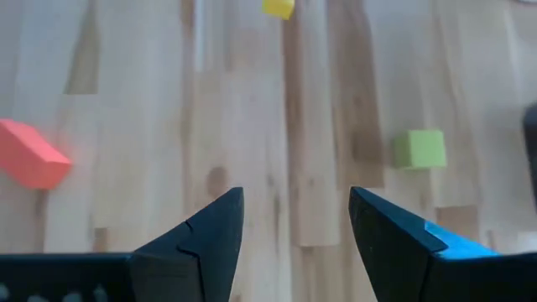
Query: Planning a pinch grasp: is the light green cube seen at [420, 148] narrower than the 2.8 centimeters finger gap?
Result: No
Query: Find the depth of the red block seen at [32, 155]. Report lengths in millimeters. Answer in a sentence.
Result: From the lens, the red block seen at [32, 155] is about 223 millimeters away.
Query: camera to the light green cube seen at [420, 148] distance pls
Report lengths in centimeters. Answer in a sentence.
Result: The range from the camera to the light green cube seen at [420, 148] is 22.3 centimeters.
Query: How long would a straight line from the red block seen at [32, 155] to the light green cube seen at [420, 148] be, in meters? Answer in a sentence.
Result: A straight line from the red block seen at [32, 155] to the light green cube seen at [420, 148] would be 0.322 meters long.
